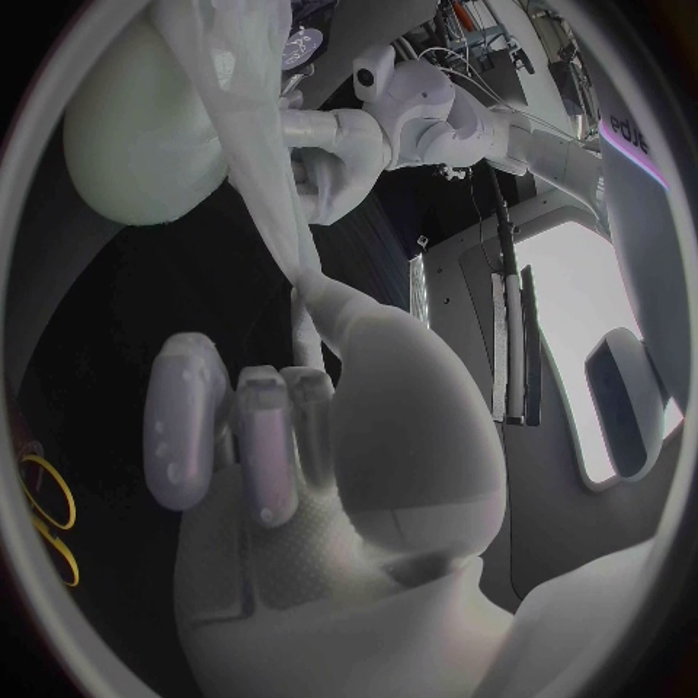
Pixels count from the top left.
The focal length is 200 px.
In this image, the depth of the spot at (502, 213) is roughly 45.8 cm.
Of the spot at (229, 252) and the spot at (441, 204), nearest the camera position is the spot at (229, 252).
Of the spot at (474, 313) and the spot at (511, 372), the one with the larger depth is the spot at (474, 313).
